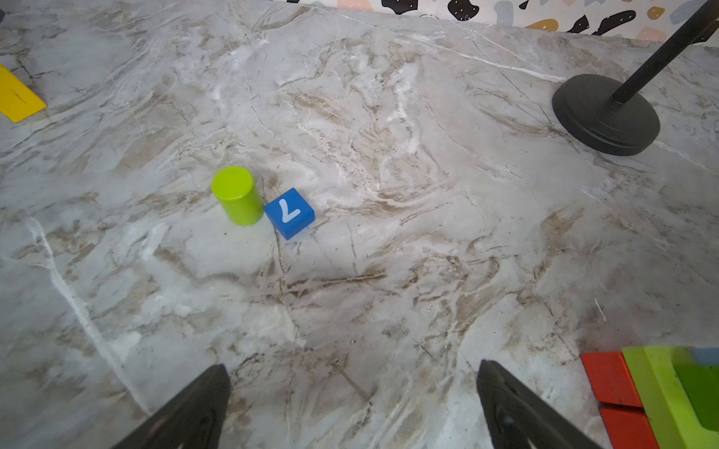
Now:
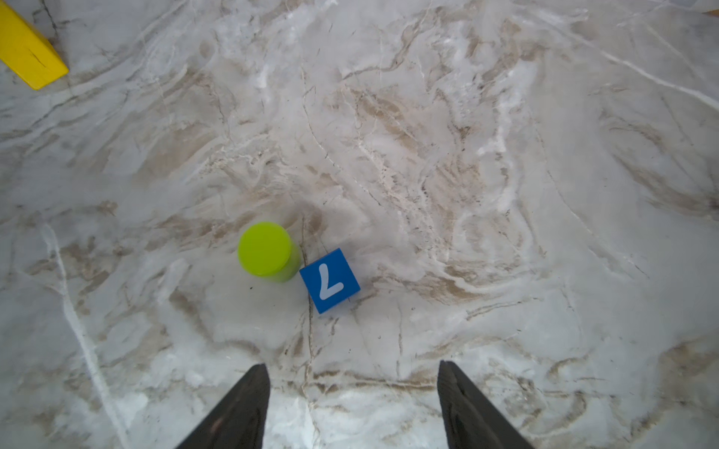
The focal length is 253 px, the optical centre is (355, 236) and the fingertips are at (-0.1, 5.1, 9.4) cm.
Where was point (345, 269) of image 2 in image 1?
[300, 200]
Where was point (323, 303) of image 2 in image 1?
[286, 225]
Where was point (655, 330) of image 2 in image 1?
[533, 208]
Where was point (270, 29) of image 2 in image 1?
[218, 62]
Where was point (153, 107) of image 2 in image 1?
[126, 121]
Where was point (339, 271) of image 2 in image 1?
[295, 202]
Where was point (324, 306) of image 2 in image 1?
[287, 228]
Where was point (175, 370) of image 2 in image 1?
[164, 307]
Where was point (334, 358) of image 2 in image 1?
[302, 270]
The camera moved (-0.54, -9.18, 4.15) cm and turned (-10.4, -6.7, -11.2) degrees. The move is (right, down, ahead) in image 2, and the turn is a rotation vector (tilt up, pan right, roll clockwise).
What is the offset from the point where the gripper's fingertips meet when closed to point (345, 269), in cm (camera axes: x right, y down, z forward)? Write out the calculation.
In image 1: (300, 200)
Lens distortion: small
Corrected for the turn = (300, 200) rotated by (10.4, 6.7, 11.2) degrees = (341, 145)
Parallax in y = 145 - 269 = -124 px
Pixels from centre = 145 - 236 = -91 px
Depth = (focal length * move down - pixels from centre * move ahead) / parallax = (253 * (-9.18) - (-91) * 4.15) / (-124) = (-2322.54 - (-377.65)) / (-124) = -1944.89 / (-124) = 15.7 cm
Right of the camera = (x - centre x) * depth / focal length = (345 - 355) * 15.7 / 253 = -0.6 cm
Down from the camera = (y - centre y) * depth / focal length = (269 - 236) * 15.7 / 253 = 2.0 cm
Offset = (right, down, depth) - fingertips = (-0.6, 2.0, 15.7) - (-0.1, 5.1, 9.4) = (-0.5, -3.1, 6.3) cm
Is that point where the fingertips would close? no
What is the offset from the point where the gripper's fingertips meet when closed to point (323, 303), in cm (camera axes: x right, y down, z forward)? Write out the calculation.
In image 1: (286, 225)
Lens distortion: small
Corrected for the turn = (286, 225) rotated by (10.4, 6.7, 11.2) degrees = (323, 169)
Parallax in y = 169 - 303 = -134 px
Pixels from centre = 169 - 236 = -67 px
Depth = (focal length * move down - pixels from centre * move ahead) / parallax = (253 * (-9.18) - (-67) * 4.15) / (-134) = (-2322.54 - (-278.05)) / (-134) = -2044.49 / (-134) = 15.3 cm
Right of the camera ~ -1.9 cm
Down from the camera ~ 3.8 cm
Offset = (right, down, depth) - fingertips = (-1.9, 3.8, 15.3) - (-0.1, 5.1, 9.4) = (-1.8, -1.3, 5.9) cm
Is that point where the fingertips would close? no
